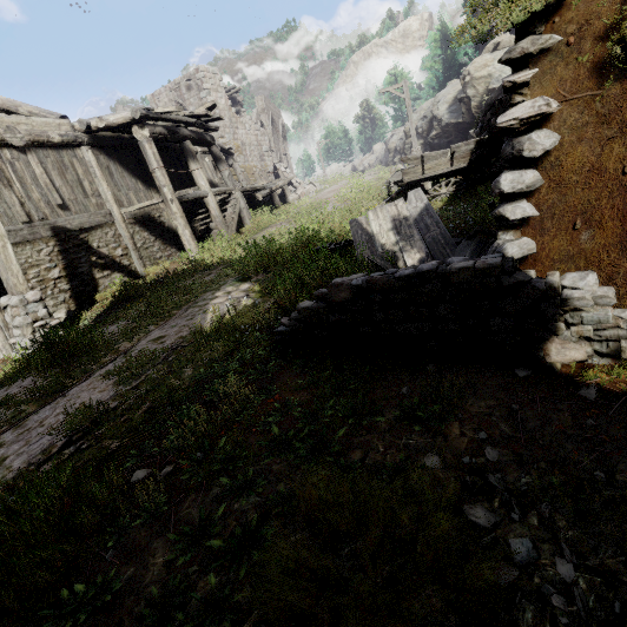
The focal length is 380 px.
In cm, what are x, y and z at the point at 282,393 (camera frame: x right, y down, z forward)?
(-32, 81, 391)

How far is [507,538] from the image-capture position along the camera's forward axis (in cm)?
205

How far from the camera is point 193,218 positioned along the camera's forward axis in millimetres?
15935

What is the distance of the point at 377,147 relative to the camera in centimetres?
5896

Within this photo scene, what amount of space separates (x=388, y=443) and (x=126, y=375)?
11.6 feet

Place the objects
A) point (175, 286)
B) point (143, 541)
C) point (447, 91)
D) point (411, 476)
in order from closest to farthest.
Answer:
point (411, 476) < point (143, 541) < point (175, 286) < point (447, 91)

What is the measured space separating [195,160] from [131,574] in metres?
13.6

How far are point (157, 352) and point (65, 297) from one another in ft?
20.9

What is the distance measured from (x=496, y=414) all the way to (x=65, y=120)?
46.5ft

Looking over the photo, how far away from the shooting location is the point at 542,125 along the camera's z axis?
10.0 ft

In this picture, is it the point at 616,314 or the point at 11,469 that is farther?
the point at 11,469

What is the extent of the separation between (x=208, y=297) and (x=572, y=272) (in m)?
6.32

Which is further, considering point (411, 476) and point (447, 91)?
point (447, 91)

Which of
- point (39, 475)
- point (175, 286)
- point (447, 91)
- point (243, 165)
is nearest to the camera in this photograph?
point (39, 475)

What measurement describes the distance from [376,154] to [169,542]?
58.9 m

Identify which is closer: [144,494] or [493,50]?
[144,494]

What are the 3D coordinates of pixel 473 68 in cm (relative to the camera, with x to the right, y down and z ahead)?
(896, -1377, 2059)

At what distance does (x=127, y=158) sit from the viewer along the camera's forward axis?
13555 millimetres

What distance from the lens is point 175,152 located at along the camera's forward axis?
54.7ft

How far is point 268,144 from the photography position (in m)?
31.5

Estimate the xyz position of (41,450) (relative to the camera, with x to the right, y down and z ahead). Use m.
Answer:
(-2.76, 1.38, 3.89)

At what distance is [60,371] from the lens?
585 centimetres

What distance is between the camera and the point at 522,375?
3126mm
